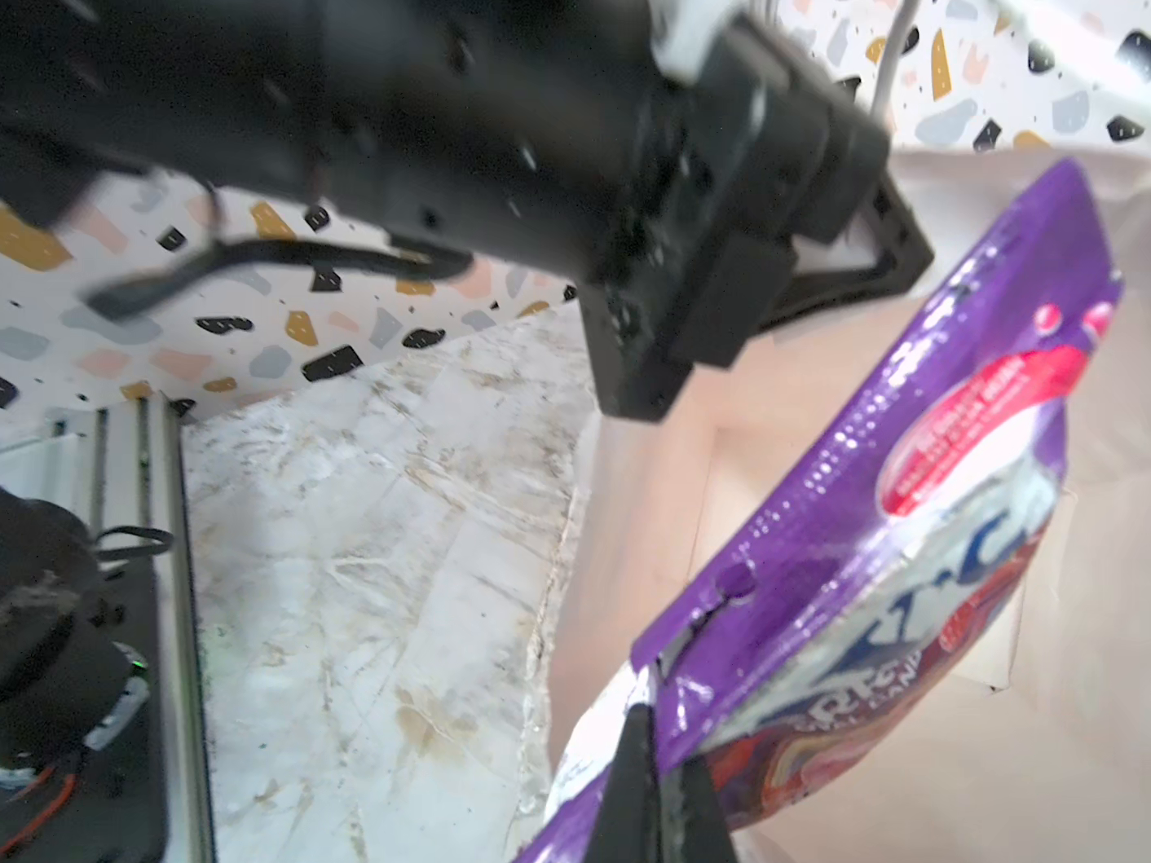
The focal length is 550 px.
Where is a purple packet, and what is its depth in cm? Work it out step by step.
Pixel: (868, 573)
Edges: (759, 507), (949, 669)
Size in the image = sqrt((949 - 759)**2 + (669 - 507)**2) = 250 px
Real size ~ 3.8 cm
Distance = focal length * real size / size in the image = 550 * 3.8 / 250 = 8.4 cm
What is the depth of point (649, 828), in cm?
6.7
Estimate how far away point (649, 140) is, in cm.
10.0
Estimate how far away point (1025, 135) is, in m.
0.517
